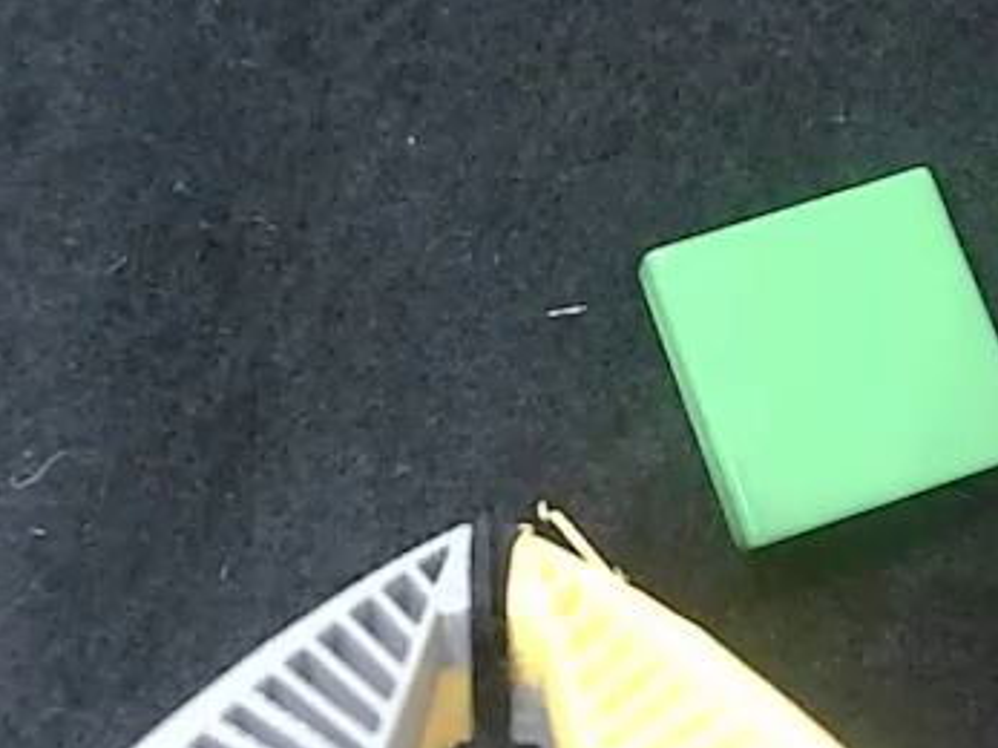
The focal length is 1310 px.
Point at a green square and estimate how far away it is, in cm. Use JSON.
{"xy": [838, 355], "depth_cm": 14.5}
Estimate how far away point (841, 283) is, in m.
0.15
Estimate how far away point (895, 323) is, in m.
0.15
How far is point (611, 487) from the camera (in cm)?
15.0
